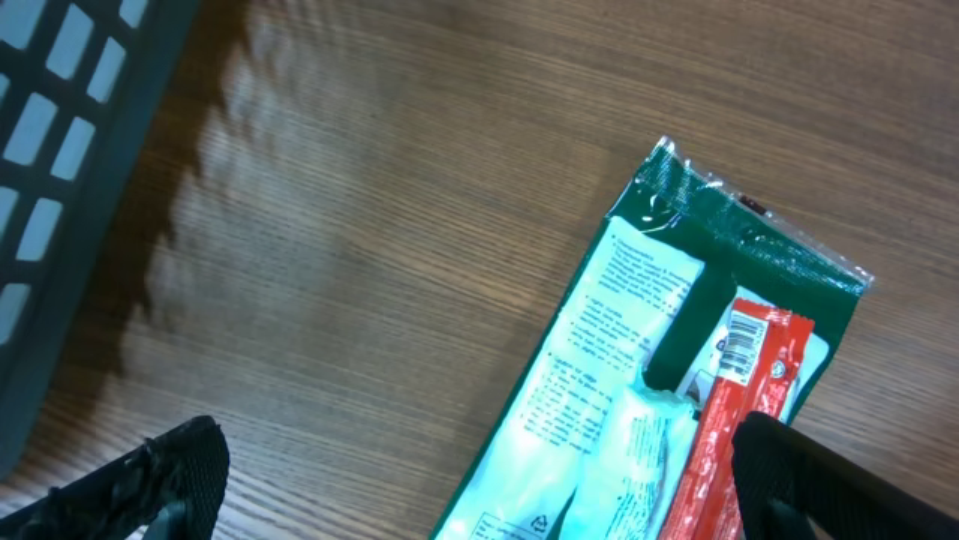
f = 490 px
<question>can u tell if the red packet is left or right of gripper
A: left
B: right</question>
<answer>B: right</answer>
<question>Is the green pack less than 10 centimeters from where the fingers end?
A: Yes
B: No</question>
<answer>B: No</answer>
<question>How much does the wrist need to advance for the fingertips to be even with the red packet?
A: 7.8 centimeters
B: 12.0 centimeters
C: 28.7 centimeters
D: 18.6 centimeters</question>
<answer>B: 12.0 centimeters</answer>
